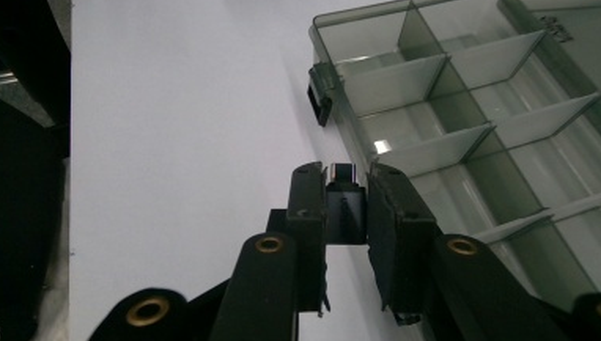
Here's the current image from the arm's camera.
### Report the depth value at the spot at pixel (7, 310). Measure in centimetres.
21.6 centimetres

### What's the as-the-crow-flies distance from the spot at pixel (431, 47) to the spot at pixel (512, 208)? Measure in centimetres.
10.1 centimetres

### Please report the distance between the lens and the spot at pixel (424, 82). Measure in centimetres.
20.2 centimetres

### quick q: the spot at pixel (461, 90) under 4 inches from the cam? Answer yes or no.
No

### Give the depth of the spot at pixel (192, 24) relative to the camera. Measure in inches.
10.3 inches

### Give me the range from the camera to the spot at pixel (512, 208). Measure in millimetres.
167 millimetres

